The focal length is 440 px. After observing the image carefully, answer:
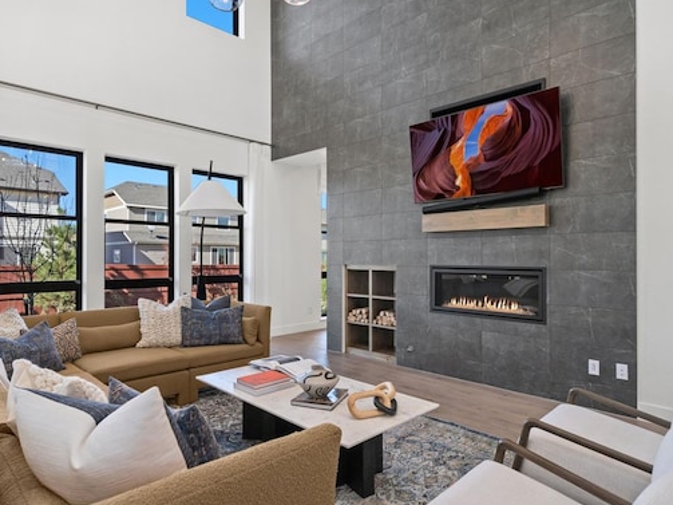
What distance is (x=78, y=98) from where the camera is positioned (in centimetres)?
450

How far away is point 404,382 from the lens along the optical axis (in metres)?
3.97

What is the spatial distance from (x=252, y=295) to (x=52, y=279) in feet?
7.72

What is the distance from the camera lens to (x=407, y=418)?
6.71ft

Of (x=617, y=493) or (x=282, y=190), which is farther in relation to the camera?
(x=282, y=190)

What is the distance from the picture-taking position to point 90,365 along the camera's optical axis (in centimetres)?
302

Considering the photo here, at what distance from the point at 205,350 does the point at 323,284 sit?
3.74 metres

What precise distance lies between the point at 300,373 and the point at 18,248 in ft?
11.5

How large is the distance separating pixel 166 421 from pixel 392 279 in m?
4.09

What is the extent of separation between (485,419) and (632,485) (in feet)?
5.01

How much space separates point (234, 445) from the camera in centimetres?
261

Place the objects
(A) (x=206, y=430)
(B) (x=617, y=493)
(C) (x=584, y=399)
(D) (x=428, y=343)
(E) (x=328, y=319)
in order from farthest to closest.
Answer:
1. (E) (x=328, y=319)
2. (D) (x=428, y=343)
3. (C) (x=584, y=399)
4. (B) (x=617, y=493)
5. (A) (x=206, y=430)

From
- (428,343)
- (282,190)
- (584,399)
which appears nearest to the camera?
(584,399)

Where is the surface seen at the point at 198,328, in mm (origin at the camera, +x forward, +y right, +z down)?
(3625, -1157, 639)

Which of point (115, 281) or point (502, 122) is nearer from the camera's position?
point (502, 122)

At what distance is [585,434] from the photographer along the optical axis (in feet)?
6.05

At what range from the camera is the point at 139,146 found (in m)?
4.99

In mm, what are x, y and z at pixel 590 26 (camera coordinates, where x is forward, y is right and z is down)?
(3398, 1916, -1707)

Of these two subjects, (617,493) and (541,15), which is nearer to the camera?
(617,493)

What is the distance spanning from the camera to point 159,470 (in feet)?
3.33

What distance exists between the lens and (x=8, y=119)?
4131mm

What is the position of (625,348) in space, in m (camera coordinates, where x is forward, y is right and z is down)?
(3.19, 2.06, 0.69)

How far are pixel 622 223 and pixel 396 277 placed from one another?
204 centimetres
